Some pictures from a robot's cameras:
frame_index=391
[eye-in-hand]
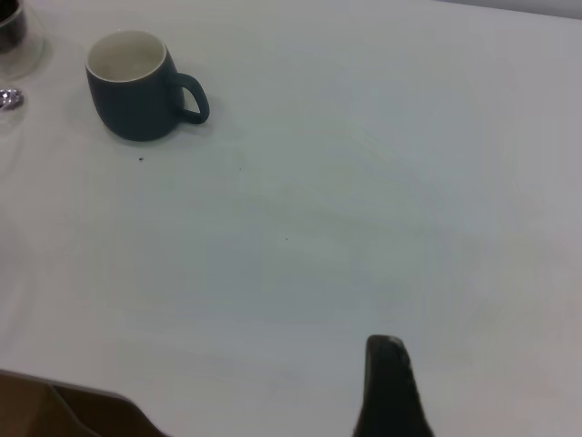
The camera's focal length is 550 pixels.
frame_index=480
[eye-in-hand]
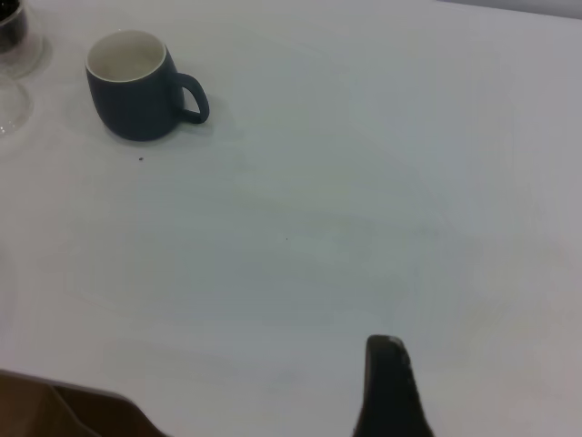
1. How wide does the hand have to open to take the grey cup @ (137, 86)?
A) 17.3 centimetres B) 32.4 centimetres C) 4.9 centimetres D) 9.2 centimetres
D
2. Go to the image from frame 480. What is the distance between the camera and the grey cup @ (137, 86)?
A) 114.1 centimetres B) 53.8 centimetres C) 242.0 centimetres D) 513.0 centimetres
B
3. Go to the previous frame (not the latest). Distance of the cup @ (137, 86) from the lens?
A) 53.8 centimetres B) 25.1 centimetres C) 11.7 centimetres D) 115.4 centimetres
A
